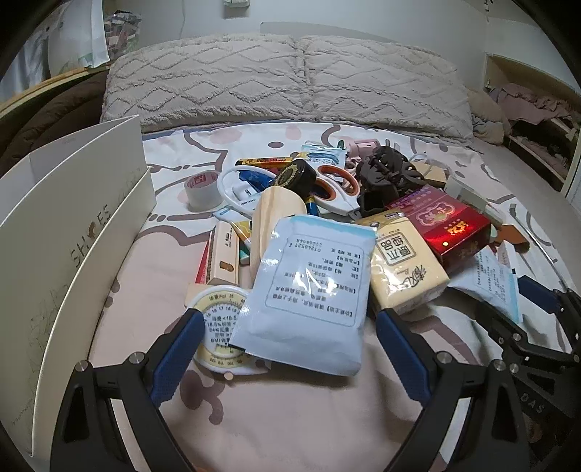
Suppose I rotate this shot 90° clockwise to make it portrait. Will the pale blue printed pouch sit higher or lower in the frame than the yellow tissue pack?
higher
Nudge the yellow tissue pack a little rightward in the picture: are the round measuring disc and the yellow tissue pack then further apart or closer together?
further apart
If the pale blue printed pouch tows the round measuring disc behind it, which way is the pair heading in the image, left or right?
right
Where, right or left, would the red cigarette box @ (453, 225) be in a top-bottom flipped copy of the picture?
right
